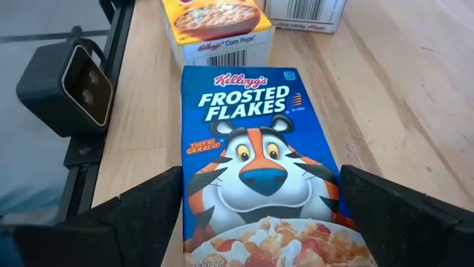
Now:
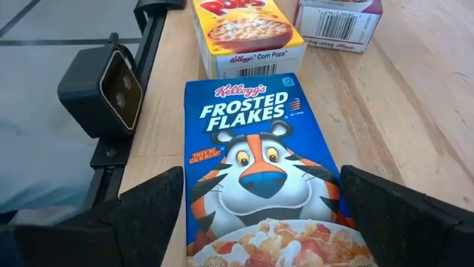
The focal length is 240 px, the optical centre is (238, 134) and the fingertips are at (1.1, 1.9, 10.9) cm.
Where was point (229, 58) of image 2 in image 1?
[196, 47]
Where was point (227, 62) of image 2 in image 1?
[194, 51]
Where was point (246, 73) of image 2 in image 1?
[216, 61]
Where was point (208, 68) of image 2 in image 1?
[177, 58]
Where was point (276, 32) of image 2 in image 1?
[243, 16]
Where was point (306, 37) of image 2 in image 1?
[277, 20]
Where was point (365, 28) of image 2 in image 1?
[334, 8]
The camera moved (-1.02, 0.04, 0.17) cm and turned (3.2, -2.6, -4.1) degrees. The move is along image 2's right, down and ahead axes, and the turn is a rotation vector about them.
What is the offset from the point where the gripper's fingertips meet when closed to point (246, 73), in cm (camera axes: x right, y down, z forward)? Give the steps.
Match in image 1: (216, 61)
Lens distortion: small
Without the rotation = (216, 61) rotated by (-3.2, 2.6, 4.1) degrees = (232, 75)
Shift in x = 232 − 246 = -14 px
Pixels from centre = 232 − 238 = -6 px
Depth = (focal length × move right − pixels from centre × move ahead) ÷ shift = (240 × (-1.02) − (-6) × 0.17) ÷ (-14) = (-244.8 − (-1.02)) ÷ (-14) = -243.78 ÷ (-14) = 17.4 cm
Right of the camera = (x − centre x) × depth ÷ focal length = (246 − 238) × 17.4 ÷ 240 = 0.6 cm
Down from the camera = (y − centre y) × depth ÷ focal length = (73 − 134) × 17.4 ÷ 240 = -4.4 cm
From the fingertips = (right, down, depth) − fingertips = (0.6, -4.4, 17.4) − (1.1, 1.9, 10.9) = (-0.5, -6.3, 6.5) cm
Would closing now pinch that exact spot? no
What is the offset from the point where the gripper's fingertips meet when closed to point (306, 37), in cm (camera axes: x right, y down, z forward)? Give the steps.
Match in image 1: (277, 20)
Lens distortion: small
Without the rotation = (277, 20) rotated by (-3.2, 2.6, 4.1) degrees = (295, 38)
Shift in x = 295 − 306 = -11 px
Pixels from centre = 295 − 238 = 57 px
Depth = (focal length × move right − pixels from centre × move ahead) ÷ shift = (240 × (-1.02) − 57 × 0.17) ÷ (-11) = (-244.8 − 9.69) ÷ (-11) = -254.49 ÷ (-11) = 23.1 cm
Right of the camera = (x − centre x) × depth ÷ focal length = (306 − 238) × 23.1 ÷ 240 = 6.5 cm
Down from the camera = (y − centre y) × depth ÷ focal length = (37 − 134) × 23.1 ÷ 240 = -9.3 cm
From the fingertips = (right, down, depth) − fingertips = (6.5, -9.3, 23.1) − (1.1, 1.9, 10.9) = (5.4, -11.2, 12.2) cm
Would closing now pinch that exact spot? no
